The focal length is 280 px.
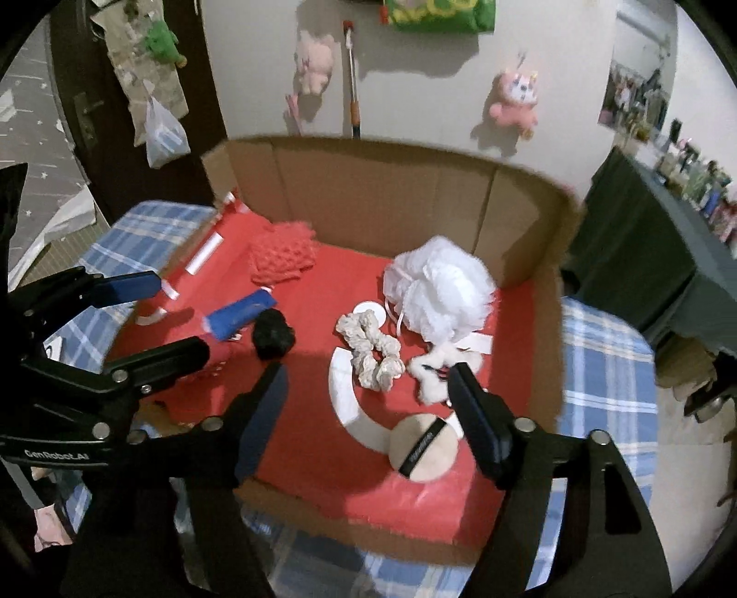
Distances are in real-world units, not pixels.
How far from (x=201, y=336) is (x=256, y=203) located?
17.4 cm

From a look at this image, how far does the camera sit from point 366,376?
21.1 centimetres

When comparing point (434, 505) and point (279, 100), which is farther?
point (279, 100)

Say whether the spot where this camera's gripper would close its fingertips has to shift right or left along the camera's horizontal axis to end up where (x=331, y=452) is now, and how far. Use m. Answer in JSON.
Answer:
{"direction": "left", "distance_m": 0.028}

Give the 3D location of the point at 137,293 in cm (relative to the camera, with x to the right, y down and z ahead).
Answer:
(-15.3, 0.0, 14.6)

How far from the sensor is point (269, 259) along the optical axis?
10.88 inches

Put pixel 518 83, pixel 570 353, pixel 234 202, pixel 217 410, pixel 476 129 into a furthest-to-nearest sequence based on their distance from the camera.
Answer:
pixel 476 129
pixel 518 83
pixel 234 202
pixel 570 353
pixel 217 410

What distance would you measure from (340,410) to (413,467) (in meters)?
0.075

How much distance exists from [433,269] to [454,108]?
96.8 centimetres

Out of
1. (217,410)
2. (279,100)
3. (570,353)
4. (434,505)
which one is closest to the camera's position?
(434,505)

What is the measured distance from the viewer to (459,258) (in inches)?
8.76

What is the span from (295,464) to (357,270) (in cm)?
20.4

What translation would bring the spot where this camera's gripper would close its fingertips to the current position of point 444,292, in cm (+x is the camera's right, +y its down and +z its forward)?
(5.9, -3.7, 8.6)

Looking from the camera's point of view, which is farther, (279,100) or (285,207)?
(279,100)

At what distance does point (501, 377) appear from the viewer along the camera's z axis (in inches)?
8.70

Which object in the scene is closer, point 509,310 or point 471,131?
point 509,310

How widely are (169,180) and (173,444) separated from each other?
1.461 metres

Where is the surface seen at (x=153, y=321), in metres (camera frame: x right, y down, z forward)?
(-0.220, 0.029, 0.234)

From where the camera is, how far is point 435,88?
82.4cm

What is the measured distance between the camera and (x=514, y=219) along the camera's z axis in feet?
0.724

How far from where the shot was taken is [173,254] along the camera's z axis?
0.248m

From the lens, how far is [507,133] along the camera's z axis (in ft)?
2.784

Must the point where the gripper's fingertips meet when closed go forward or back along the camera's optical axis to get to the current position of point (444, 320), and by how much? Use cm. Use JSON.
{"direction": "forward", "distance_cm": 9.1}

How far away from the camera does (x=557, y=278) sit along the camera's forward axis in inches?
7.65

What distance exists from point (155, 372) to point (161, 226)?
1.450ft

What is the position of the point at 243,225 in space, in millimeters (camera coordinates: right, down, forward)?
(-150, -83, 319)

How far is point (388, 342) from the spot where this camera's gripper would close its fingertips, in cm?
11.0
